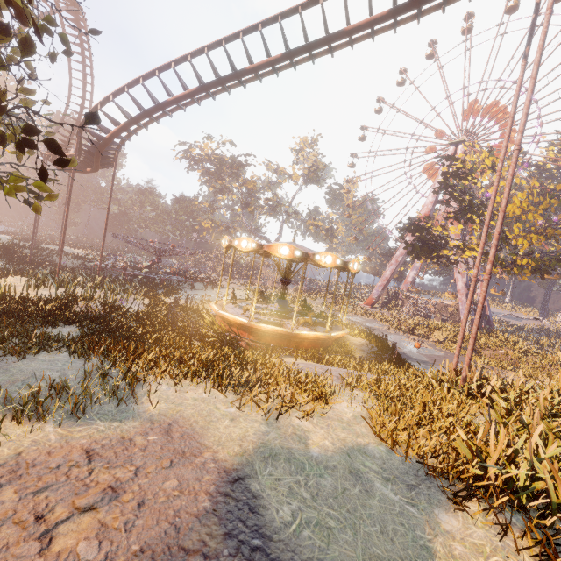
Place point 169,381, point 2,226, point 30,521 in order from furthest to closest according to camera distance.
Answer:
point 2,226, point 169,381, point 30,521

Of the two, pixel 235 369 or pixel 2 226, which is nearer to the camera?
pixel 235 369

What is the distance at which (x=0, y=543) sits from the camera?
2525mm

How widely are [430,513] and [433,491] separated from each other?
0.51 m

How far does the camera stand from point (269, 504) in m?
3.48

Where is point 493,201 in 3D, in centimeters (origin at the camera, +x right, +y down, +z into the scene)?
(795, -296, 1045)

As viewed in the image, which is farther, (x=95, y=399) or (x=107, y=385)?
(x=107, y=385)

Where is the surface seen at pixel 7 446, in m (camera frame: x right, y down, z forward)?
(-3.49, 2.12, 3.59)

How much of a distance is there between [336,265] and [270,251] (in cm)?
312

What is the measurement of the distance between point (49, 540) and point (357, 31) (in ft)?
53.9

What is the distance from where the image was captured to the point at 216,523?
310 cm

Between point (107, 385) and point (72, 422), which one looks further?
point (107, 385)

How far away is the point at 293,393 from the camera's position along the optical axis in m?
6.11

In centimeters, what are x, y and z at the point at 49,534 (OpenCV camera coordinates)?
(-221, 242, 268)

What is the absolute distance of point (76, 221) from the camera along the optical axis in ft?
258

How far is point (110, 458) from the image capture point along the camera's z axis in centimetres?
371

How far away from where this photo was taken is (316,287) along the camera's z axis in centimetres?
6644

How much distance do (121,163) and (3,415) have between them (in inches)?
3578

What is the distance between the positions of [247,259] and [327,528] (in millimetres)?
61155

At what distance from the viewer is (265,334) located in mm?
13086

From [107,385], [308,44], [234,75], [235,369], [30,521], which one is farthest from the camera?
[234,75]

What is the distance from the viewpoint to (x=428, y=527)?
359 cm

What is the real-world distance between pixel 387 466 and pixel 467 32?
2560 inches
